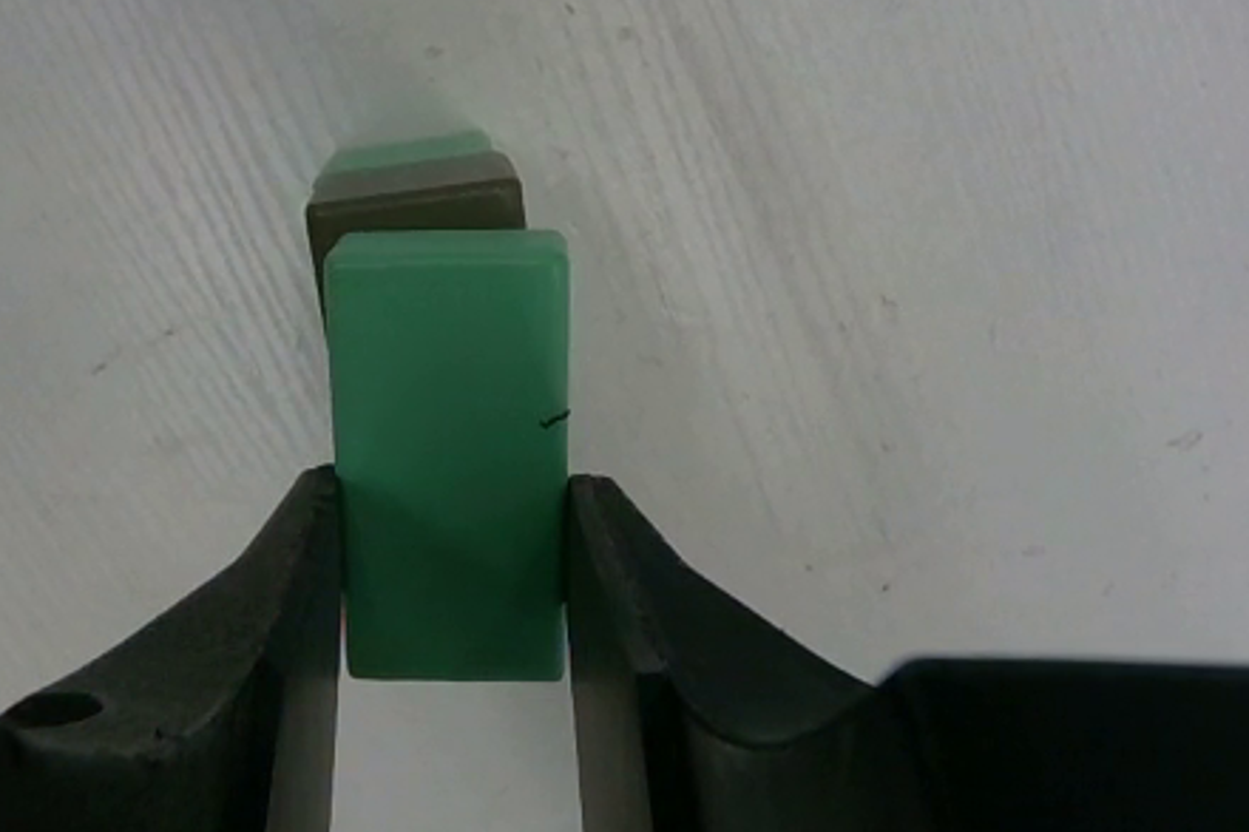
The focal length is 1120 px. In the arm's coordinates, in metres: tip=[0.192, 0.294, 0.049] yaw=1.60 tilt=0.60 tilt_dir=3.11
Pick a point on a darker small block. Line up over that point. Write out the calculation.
Darker small block: pixel (410, 200)
Going straight down, the gripper lands at: (466, 470)
Error right in the image ≈ -0.007 m
Error up in the image ≈ 0.035 m
Image right, in the arm's axes = (cos(yaw), sin(yaw)) = (cos(1.60), sin(1.60)) = (-0.029, 1.000)
Image up, in the arm's axes = (-sin(yaw), cos(yaw)) = (-1.000, -0.029)
Move = error right × image right + error up × image up = -0.007 × (-0.029, 1.000) + 0.035 × (-1.000, -0.029) = (-0.035, -0.008) m
New position = tip + move = (0.192, 0.294) + (-0.035, -0.008) = (0.157, 0.286) m
Distance to move = √((-0.035)² + (-0.008)²) = 0.036 m
Already lined up (within 0.02 m)? 0.036 ≥ 0.02, so no
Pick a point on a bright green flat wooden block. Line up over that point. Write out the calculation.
Bright green flat wooden block: pixel (449, 362)
Going straight down, the gripper lands at: (466, 470)
Error right in the image ≈ -0.002 m
Error up in the image ≈ 0.018 m
Image right, in the arm's axes = (cos(yaw), sin(yaw)) = (cos(1.60), sin(1.60)) = (-0.029, 1.000)
Image up, in the arm's axes = (-sin(yaw), cos(yaw)) = (-1.000, -0.029)
Move = error right × image right + error up × image up = -0.002 × (-0.029, 1.000) + 0.018 × (-1.000, -0.029) = (-0.018, -0.003) m
New position = tip + move = (0.192, 0.294) + (-0.018, -0.003) = (0.174, 0.291) m
Distance to move = √((-0.018)² + (-0.003)²) = 0.018 m
Already lined up (within 0.02 m)? 0.018 < 0.02, so yes
